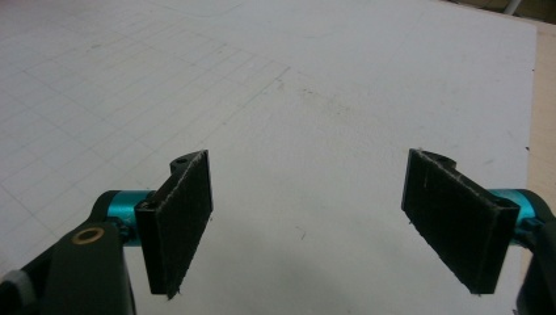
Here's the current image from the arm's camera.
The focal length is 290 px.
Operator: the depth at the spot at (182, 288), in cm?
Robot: 14 centimeters
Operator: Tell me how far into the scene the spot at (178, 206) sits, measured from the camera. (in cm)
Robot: 8 centimeters
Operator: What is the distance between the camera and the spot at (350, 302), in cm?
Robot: 13 centimeters
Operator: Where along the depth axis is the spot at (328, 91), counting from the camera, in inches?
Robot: 10 inches
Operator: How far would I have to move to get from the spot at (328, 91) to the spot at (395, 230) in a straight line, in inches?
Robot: 5 inches
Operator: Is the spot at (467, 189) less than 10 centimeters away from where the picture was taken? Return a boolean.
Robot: true
